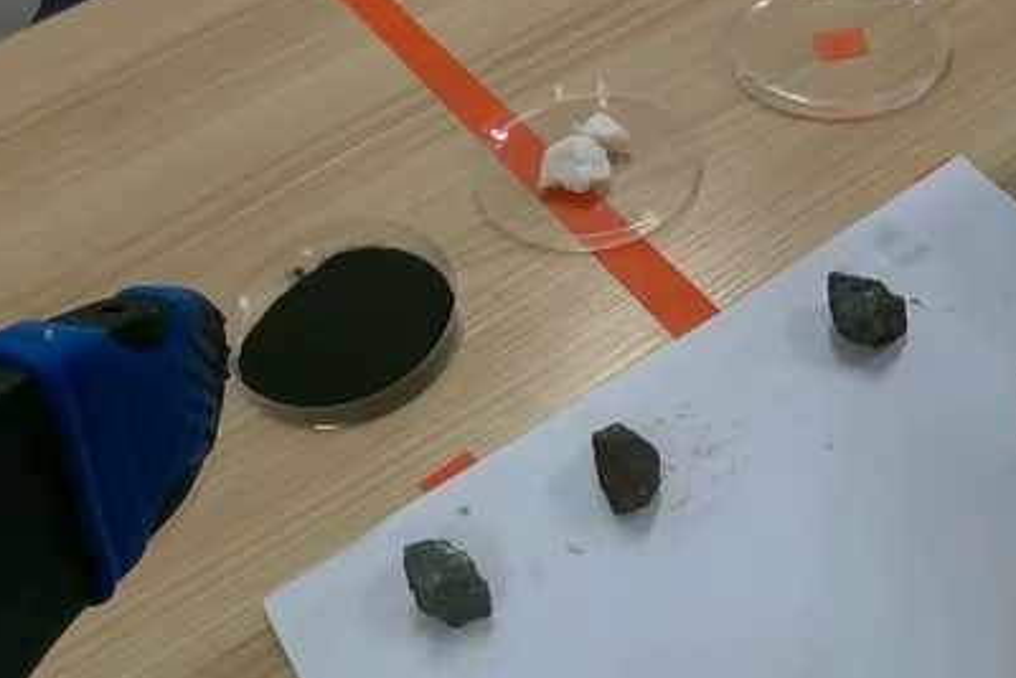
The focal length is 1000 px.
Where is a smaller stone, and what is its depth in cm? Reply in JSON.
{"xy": [872, 318], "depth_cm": 31.9}
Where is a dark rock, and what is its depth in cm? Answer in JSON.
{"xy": [443, 577], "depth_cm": 28.3}
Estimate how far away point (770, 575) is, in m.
0.289
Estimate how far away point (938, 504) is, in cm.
29.5
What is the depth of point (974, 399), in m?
0.314
